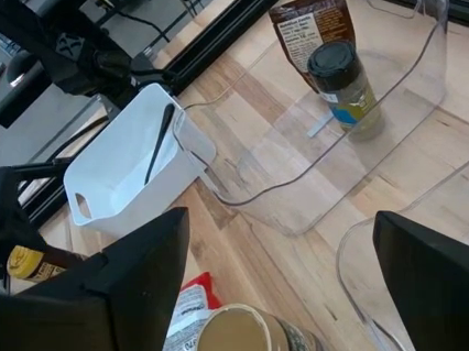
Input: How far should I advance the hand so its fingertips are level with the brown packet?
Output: 29.5 cm
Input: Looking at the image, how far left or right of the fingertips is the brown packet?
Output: right: 5.2 cm
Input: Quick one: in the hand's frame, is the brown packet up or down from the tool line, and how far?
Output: up: 6.4 cm
